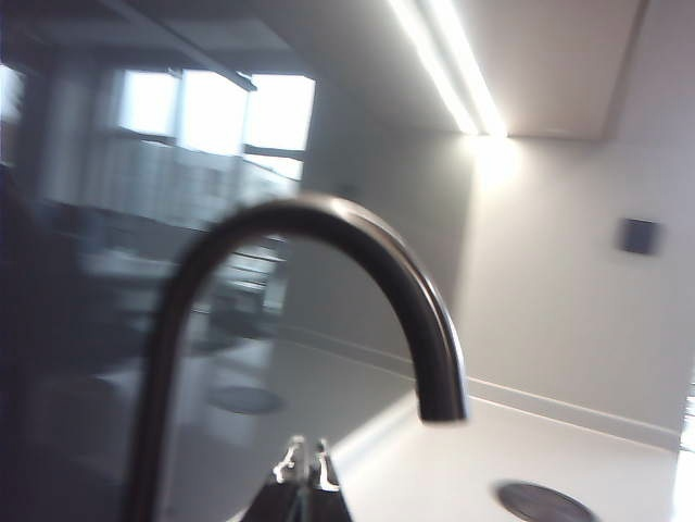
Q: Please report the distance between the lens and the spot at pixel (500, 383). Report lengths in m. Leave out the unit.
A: 1.33
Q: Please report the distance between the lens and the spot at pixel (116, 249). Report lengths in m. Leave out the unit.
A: 0.37
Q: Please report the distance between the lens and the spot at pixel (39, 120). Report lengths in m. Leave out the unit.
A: 0.31
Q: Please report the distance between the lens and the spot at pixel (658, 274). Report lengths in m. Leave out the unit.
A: 1.19
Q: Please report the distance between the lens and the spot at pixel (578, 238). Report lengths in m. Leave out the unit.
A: 1.26
